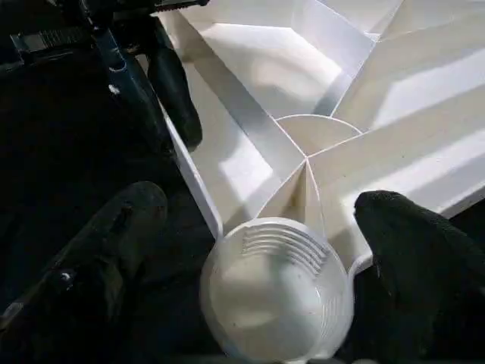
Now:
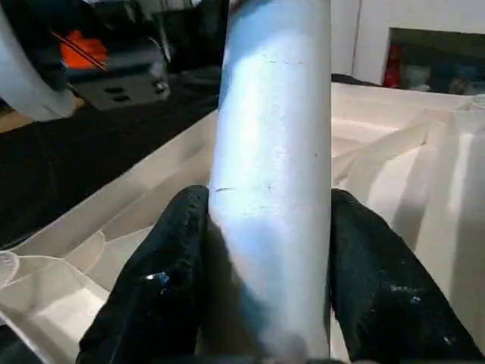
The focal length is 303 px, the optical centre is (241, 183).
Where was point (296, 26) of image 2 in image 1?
out of view
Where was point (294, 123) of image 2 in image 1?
out of view
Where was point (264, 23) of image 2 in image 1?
out of view
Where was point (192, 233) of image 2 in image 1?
on the gripper
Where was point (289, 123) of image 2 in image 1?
out of view
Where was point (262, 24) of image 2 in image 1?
out of view
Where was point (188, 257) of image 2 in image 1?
on the gripper
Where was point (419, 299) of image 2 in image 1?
on the gripper
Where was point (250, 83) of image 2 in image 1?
out of view
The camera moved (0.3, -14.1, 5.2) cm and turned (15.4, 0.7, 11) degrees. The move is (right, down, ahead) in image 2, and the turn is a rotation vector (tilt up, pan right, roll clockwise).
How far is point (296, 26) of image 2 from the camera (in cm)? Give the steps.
Match in image 1: out of view, so can't triangulate
Estimated depth ~ 9.9 cm
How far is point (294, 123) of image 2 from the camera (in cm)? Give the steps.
Match in image 1: out of view, so can't triangulate
Estimated depth ~ 9.0 cm
